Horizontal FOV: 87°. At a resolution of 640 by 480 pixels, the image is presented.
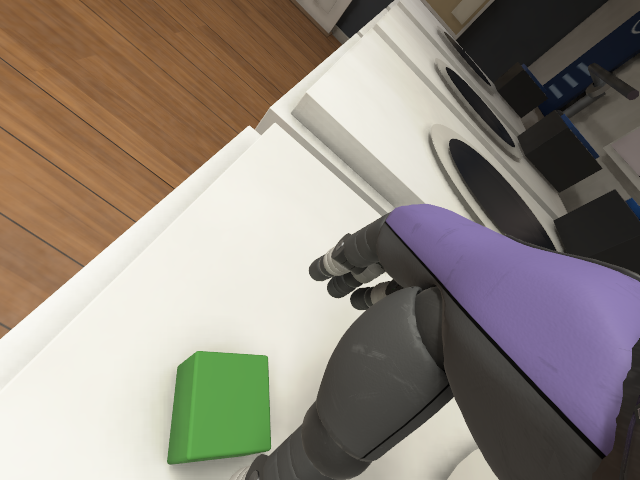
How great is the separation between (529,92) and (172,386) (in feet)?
9.735

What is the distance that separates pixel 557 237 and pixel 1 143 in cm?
189.9

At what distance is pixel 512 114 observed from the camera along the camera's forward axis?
239.7cm

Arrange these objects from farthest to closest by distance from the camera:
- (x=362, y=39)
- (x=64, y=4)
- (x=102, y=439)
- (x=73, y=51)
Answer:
(x=64, y=4)
(x=73, y=51)
(x=362, y=39)
(x=102, y=439)

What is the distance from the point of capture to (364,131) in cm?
61.6

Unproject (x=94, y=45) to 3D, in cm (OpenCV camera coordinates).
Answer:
(-103.2, -89.0, 153.1)

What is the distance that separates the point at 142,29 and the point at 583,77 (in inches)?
117.04

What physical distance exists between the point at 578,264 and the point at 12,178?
4.676 feet

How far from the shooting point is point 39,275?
963mm

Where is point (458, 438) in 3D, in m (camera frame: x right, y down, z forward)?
(0.147, 0.210, 0.355)

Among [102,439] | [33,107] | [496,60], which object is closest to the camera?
[102,439]

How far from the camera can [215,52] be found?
6.940 feet

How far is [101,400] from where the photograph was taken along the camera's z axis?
0.626ft

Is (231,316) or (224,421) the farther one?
(231,316)

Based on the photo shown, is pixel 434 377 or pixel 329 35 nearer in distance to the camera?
pixel 434 377

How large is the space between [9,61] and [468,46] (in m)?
3.844

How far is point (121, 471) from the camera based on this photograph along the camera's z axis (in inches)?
7.12

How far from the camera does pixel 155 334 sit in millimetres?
226

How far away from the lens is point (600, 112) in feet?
7.114

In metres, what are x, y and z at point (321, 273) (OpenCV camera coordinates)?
(0.001, 0.019, 0.193)

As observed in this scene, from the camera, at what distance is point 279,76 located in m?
2.478

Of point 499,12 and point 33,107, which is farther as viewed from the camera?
point 499,12

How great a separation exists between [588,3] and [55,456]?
4.570 metres
